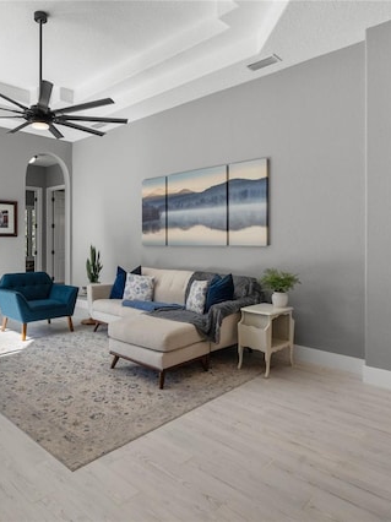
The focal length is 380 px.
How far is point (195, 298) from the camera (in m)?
4.113
